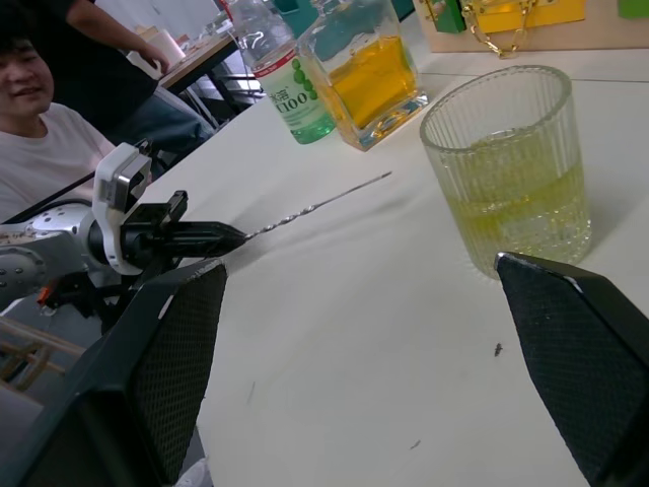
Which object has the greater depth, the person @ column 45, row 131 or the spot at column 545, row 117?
The person @ column 45, row 131
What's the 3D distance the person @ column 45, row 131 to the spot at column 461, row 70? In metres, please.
About 0.964 m
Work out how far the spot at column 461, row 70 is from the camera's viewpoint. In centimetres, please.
About 43.3 cm
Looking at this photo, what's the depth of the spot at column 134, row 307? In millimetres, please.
About 69 mm
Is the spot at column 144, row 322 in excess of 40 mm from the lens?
Yes
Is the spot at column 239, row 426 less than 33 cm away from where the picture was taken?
Yes
